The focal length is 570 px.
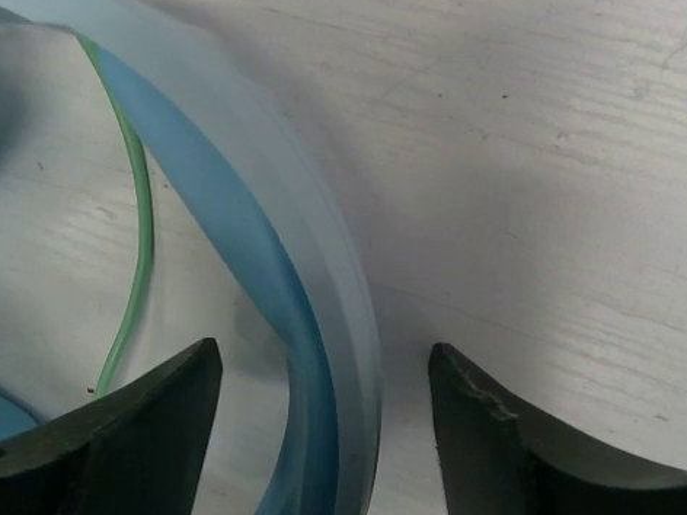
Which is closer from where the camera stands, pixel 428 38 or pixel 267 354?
pixel 428 38

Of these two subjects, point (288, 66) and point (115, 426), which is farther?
point (288, 66)

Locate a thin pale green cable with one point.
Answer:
[144,248]

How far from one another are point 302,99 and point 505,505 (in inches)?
3.96

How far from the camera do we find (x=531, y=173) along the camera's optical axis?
131mm

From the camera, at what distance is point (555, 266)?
0.136 metres

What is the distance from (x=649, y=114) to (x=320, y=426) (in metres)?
0.097

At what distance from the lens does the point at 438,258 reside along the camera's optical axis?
142 mm

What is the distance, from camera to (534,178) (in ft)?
0.432

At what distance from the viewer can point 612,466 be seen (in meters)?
0.070

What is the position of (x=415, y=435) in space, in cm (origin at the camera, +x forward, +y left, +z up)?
(15.8, -2.0, -5.0)

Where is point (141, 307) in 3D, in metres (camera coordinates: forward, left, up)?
(0.168, 0.059, -0.015)

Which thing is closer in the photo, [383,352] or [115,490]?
[115,490]

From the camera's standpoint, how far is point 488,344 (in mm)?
145

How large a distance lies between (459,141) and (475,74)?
1.5cm

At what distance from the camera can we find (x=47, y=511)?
0.067m

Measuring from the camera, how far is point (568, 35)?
0.122 metres

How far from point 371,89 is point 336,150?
16 millimetres
